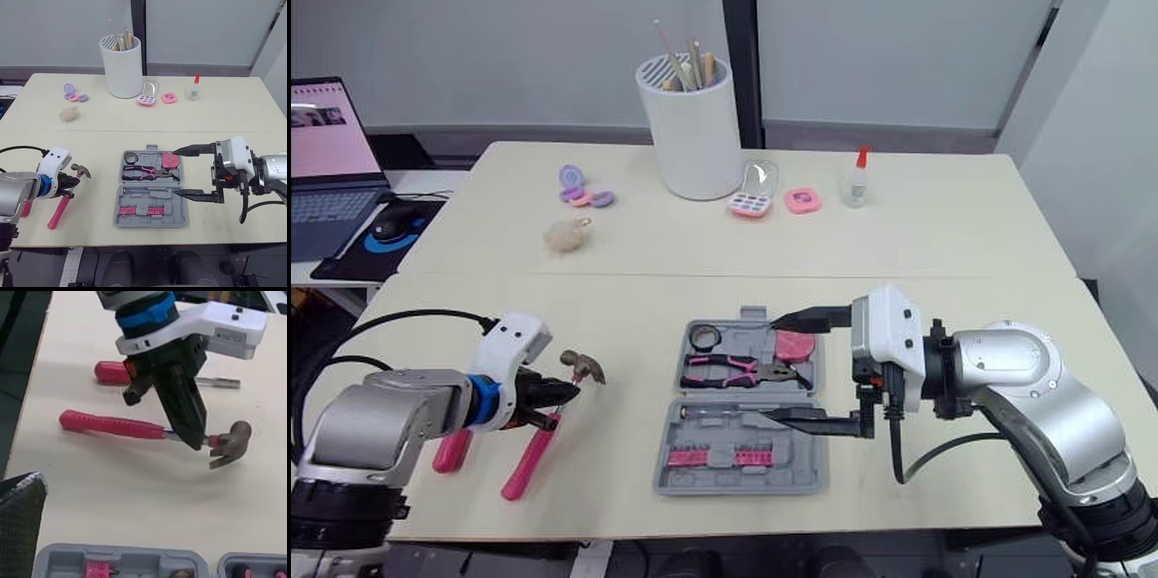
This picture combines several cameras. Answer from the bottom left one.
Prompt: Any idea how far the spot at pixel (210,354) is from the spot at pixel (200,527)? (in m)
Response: The distance is about 0.314 meters.

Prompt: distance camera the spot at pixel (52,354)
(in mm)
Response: 581 millimeters.

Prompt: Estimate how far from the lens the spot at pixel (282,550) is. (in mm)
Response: Depth: 374 millimeters.

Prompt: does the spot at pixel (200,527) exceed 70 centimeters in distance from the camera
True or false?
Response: false

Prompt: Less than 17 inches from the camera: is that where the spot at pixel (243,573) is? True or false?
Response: true

